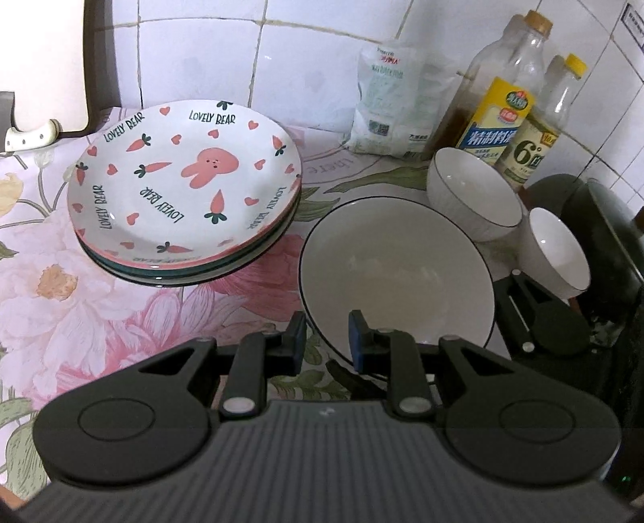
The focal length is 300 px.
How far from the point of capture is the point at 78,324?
0.164 m

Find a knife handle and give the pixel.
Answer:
[32,137]

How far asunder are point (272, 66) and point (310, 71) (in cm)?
4.6

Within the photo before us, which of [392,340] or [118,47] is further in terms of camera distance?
[118,47]

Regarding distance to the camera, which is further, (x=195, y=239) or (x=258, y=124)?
(x=258, y=124)

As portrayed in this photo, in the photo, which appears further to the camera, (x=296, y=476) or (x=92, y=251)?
(x=92, y=251)

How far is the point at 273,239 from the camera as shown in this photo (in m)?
0.206

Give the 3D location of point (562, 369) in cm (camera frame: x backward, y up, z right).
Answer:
(-11.8, -6.7, 13.1)

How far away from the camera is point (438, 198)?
0.283m

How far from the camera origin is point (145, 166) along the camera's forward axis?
235 millimetres

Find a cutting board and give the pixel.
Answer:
(40, 60)

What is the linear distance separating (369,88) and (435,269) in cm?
21.6

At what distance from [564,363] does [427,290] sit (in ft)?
0.342

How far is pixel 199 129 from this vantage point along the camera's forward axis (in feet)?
0.894

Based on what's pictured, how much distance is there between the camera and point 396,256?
0.643 feet

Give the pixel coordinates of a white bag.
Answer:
(387, 101)

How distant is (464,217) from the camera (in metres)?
0.264

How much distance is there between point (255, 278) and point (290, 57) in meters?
0.254

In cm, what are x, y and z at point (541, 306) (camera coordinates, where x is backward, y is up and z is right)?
(-15.4, -3.7, 13.8)

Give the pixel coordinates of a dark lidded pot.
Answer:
(604, 241)

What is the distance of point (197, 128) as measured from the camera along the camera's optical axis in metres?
0.272
